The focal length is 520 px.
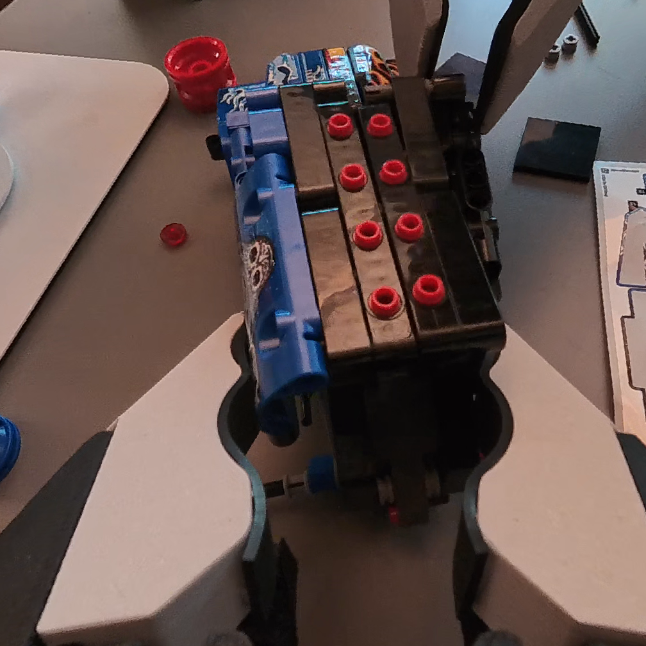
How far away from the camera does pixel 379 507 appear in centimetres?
15.2

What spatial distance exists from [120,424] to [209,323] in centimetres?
11.6

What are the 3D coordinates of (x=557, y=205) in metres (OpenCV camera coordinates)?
(0.099, -0.047, 0.213)

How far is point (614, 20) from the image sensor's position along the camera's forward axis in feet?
0.886

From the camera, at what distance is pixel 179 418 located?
96 mm

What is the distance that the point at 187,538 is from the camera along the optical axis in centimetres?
7.1

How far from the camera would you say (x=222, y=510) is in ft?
0.247

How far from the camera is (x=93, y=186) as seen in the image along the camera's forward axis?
0.258 meters

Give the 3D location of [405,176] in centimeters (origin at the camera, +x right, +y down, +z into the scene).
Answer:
(1.8, -2.9, 10.8)

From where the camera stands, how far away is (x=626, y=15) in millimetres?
271

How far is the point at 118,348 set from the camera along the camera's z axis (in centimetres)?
21.0

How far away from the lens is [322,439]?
0.173 meters

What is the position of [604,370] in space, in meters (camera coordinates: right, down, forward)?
(0.099, 0.017, 0.171)
